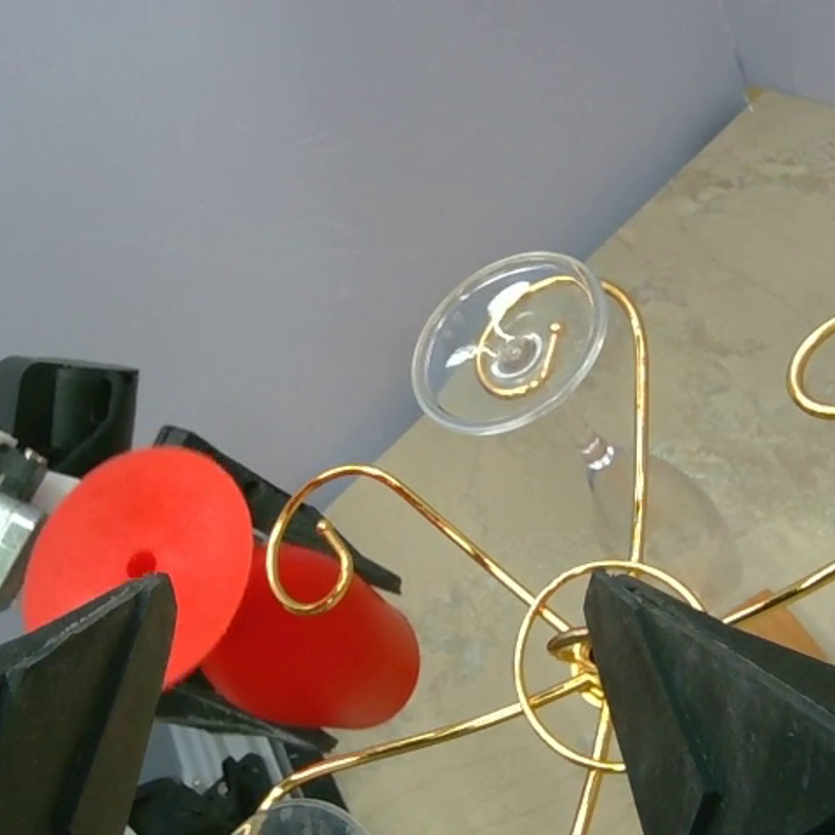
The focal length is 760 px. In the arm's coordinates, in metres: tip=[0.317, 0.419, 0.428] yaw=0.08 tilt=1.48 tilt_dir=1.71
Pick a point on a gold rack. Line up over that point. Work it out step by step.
Gold rack: at (569, 647)
Going straight down, the gripper lands at: (563, 693)
Error right in the picture ≈ 0.009 m
Error up in the picture ≈ 0.006 m
Picture right, in the arm's axes = (cos(yaw), sin(yaw)) = (cos(0.08), sin(0.08)) = (0.997, 0.080)
Picture up, in the arm's axes = (-sin(yaw), cos(yaw)) = (-0.080, 0.997)
Move = error right × picture right + error up × picture up = 0.009 × (0.997, 0.080) + 0.006 × (-0.080, 0.997) = (0.008, 0.007) m
Target = tip + move = (0.317, 0.419) + (0.008, 0.007) = (0.325, 0.426) m
Length of the move = √(0.008² + 0.007²) = 0.011 m
Already lined up (within 0.02 m)? 0.011 < 0.02, so yes
